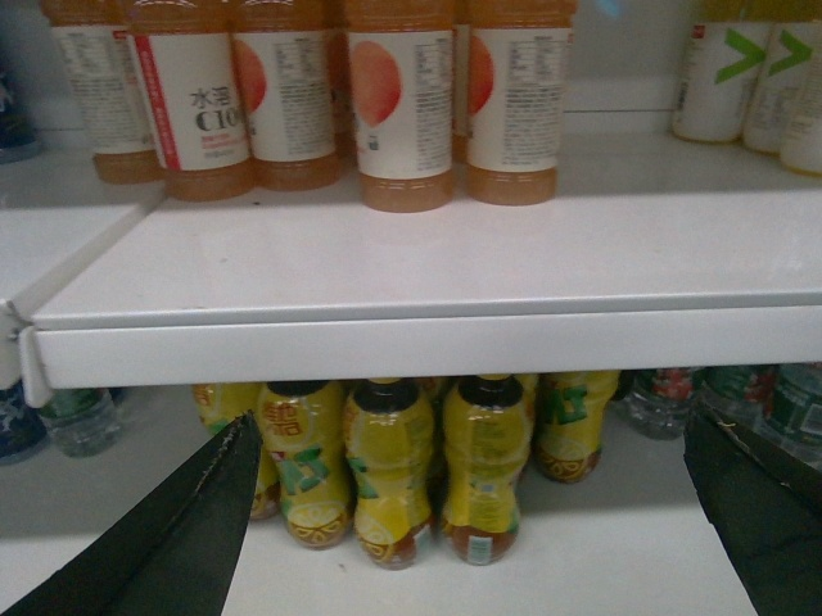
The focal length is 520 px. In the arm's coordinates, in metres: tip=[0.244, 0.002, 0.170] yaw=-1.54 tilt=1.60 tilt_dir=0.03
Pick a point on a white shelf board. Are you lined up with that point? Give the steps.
White shelf board: pixel (620, 542)
Where the gripper would land if lowered straight down: (459, 594)
Error right in the image ≈ 0.167 m
Error up in the image ≈ 0.223 m
Image right, in the arm's axes = (cos(yaw), sin(yaw)) = (cos(-1.54), sin(-1.54)) = (0.031, -1.000)
Image up, in the arm's axes = (-sin(yaw), cos(yaw)) = (1.000, 0.031)
Move = error right · image right + error up · image up = 0.167 · (0.031, -1.000) + 0.223 · (1.000, 0.031) = (0.228, -0.160) m
Goal = tip + move = (0.244, 0.002) + (0.228, -0.160) = (0.472, -0.158) m
Distance to move = √(0.228² + (-0.160)²) = 0.279 m
Lined up (within 0.02 m)? 0.279 ≥ 0.02, so no
